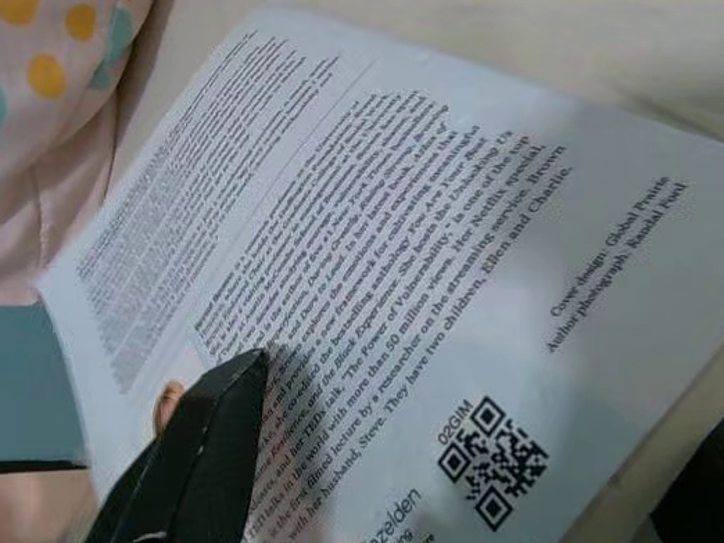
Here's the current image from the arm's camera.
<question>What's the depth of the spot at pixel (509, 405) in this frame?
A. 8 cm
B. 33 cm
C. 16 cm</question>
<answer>A.</answer>
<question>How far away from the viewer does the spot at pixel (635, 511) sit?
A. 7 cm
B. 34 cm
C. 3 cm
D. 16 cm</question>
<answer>A.</answer>
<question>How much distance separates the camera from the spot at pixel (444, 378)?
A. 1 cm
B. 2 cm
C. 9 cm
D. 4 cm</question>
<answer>C.</answer>
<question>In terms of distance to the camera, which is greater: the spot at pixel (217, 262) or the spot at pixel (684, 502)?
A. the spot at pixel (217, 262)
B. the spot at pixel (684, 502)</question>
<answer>A.</answer>
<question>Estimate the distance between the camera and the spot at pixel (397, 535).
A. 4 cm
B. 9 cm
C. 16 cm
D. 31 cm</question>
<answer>B.</answer>
